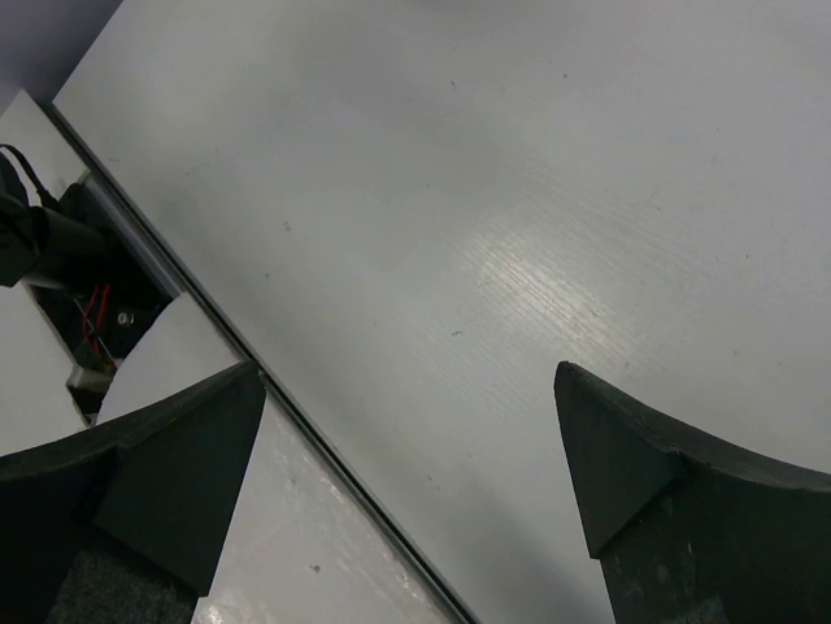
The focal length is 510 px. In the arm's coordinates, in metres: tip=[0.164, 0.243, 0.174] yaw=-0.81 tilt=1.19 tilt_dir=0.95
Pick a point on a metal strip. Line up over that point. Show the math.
Metal strip: pixel (165, 265)
Where the gripper would land: (532, 412)
Gap right in the image ≈ -0.302 m
Gap up in the image ≈ 0.128 m
Image right, in the arm's axes = (cos(yaw), sin(yaw)) = (cos(-0.81), sin(-0.81)) = (0.689, -0.724)
Image up, in the arm's axes = (-sin(yaw), cos(yaw)) = (0.724, 0.689)
Move = gap right × image right + gap up × image up = -0.302 × (0.689, -0.724) + 0.128 × (0.724, 0.689) = (-0.115, 0.307) m
New position = tip + move = (0.164, 0.243) + (-0.115, 0.307) = (0.049, 0.550) m
Length of the move = √((-0.115)² + 0.307²) = 0.328 m
Lined up to begin with (within 0.02 m)? 0.328 ≥ 0.02, so no
